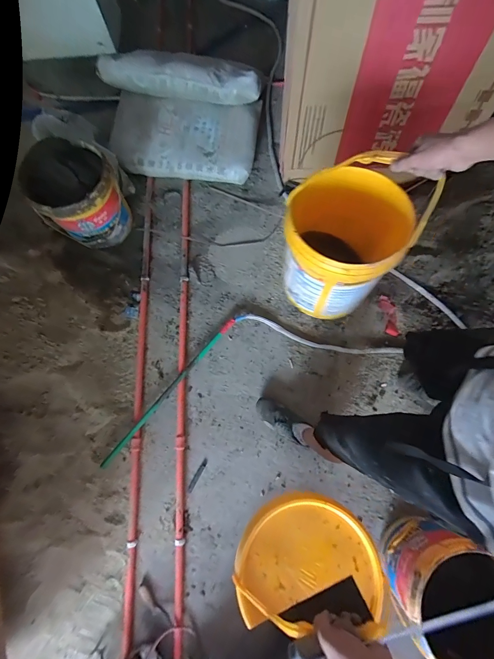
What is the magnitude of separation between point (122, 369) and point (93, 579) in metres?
0.74

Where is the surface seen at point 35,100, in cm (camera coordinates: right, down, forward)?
(-116.5, -125.5, 179.1)

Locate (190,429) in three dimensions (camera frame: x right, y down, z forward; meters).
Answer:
(-0.223, 0.398, 1.295)

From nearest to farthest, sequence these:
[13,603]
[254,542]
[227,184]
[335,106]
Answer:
[254,542] → [13,603] → [335,106] → [227,184]

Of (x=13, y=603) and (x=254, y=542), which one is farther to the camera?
(x=13, y=603)

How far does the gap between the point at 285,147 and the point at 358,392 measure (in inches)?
43.90

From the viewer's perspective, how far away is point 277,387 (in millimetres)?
1304

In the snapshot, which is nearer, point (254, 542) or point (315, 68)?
point (254, 542)

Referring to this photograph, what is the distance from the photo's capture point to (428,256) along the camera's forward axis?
141.9 cm

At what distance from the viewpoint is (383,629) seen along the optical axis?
521 millimetres

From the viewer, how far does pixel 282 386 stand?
1309mm

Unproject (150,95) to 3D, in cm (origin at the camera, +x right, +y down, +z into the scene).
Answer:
(-44.2, -106.8, 148.6)

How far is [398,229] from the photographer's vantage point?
1.03m

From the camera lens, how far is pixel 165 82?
4.640 feet

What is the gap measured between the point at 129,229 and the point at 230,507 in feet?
4.09

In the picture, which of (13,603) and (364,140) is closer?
(13,603)

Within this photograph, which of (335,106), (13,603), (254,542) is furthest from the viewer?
(335,106)

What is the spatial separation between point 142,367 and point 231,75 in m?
1.33

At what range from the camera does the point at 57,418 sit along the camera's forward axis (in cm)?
127.8

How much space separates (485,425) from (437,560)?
2.194 ft

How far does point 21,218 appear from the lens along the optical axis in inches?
56.72

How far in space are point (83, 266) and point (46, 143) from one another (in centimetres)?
47.6

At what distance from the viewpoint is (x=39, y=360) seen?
4.102 ft
